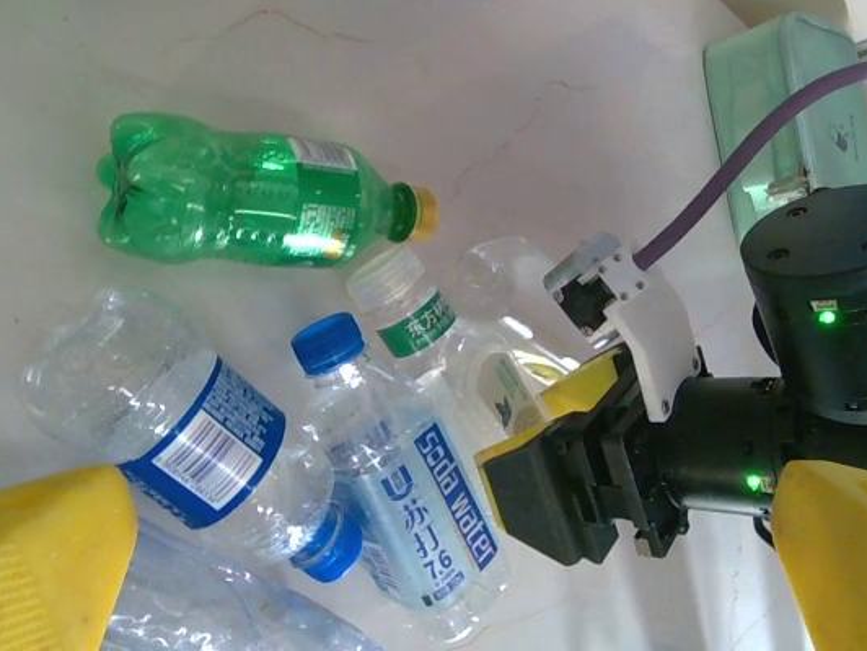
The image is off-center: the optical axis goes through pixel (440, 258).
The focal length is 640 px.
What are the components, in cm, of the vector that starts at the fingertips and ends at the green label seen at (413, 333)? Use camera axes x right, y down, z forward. [-1.6, 0.4, 24.0]
